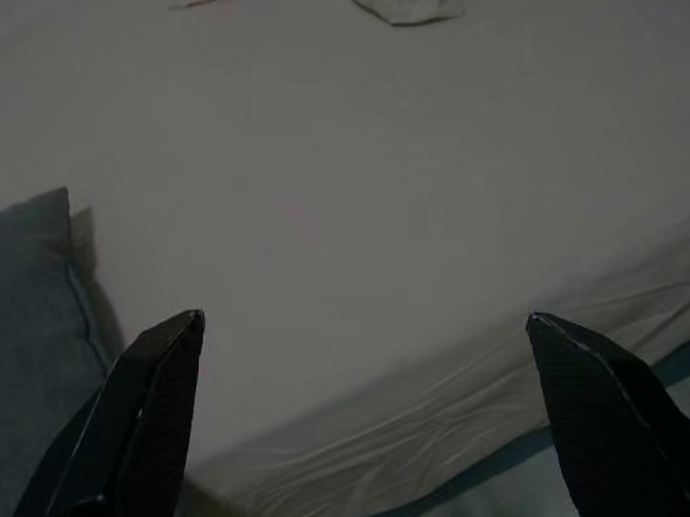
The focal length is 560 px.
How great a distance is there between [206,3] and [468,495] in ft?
2.432

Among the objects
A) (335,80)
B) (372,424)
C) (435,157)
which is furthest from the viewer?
(335,80)

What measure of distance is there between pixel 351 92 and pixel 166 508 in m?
0.530

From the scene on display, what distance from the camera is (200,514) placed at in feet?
1.303

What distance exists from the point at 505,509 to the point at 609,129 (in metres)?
0.474

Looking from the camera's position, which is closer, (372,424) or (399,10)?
(372,424)

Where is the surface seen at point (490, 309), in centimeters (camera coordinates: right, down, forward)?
(10.4, 3.6, 40.8)

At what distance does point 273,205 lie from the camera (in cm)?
49.8

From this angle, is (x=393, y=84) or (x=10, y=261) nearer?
(x=10, y=261)

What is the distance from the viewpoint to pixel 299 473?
412 millimetres

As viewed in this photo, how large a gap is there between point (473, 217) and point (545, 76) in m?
0.177

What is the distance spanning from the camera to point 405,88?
21.96 inches

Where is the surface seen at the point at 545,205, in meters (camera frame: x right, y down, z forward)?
(0.155, -0.042, 0.443)

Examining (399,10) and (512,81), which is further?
(399,10)

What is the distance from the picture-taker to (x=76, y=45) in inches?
30.91

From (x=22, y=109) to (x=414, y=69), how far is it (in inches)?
21.15

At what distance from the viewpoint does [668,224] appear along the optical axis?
419 millimetres

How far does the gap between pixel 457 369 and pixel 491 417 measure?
0.086 meters

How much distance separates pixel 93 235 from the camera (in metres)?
0.518

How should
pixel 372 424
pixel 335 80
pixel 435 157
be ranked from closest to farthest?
pixel 372 424, pixel 435 157, pixel 335 80

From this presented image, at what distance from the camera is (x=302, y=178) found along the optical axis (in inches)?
20.09

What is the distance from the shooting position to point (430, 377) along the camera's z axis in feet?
1.340

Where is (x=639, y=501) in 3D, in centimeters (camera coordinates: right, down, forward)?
(4.0, 3.3, 7.8)
